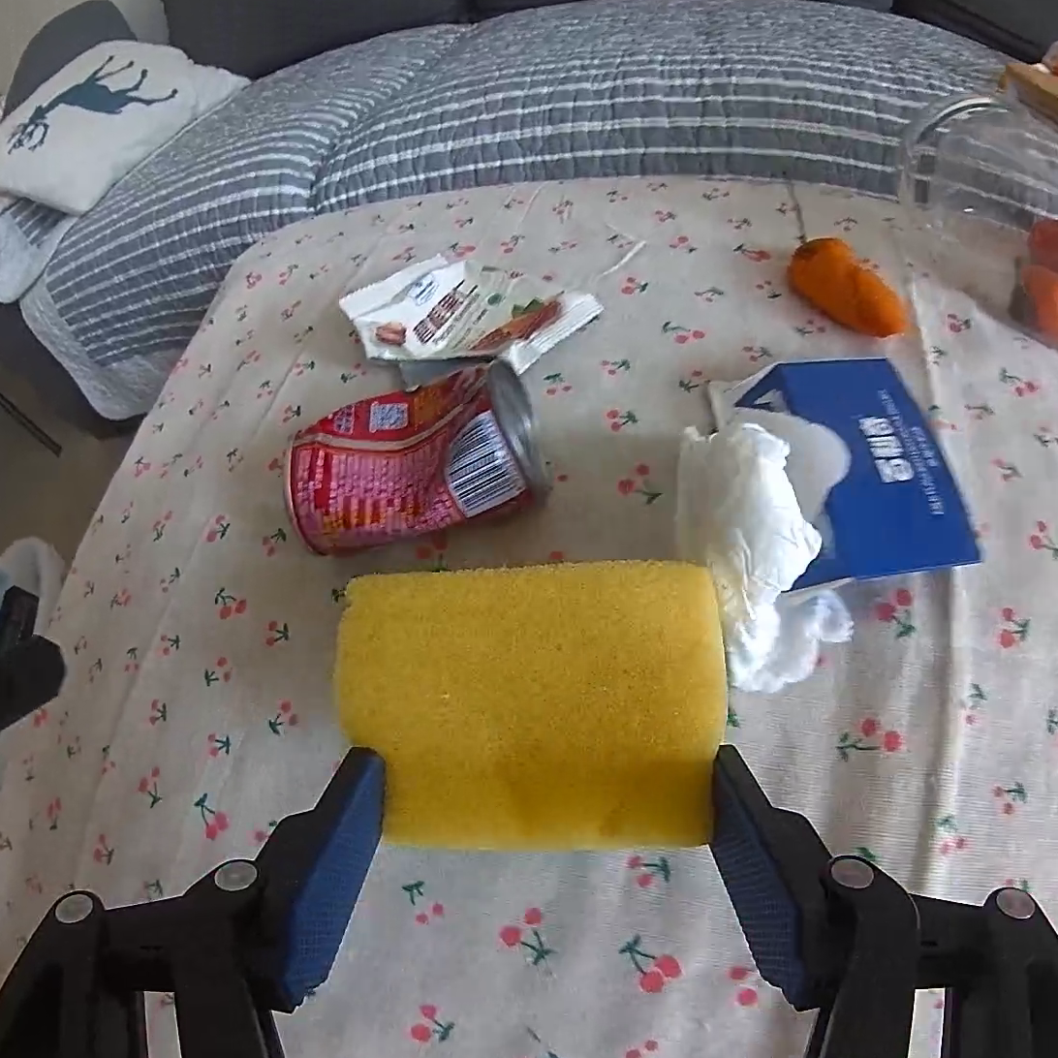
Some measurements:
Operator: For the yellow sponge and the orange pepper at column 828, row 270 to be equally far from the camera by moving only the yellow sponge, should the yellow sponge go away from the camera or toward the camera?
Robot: Away from the camera
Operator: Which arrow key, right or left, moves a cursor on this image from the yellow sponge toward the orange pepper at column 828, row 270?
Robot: Right
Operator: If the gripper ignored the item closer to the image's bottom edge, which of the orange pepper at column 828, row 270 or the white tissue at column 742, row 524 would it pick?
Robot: The orange pepper
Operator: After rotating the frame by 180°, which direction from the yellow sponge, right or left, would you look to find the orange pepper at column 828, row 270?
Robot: Left
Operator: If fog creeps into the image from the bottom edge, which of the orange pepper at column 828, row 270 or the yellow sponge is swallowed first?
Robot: The yellow sponge
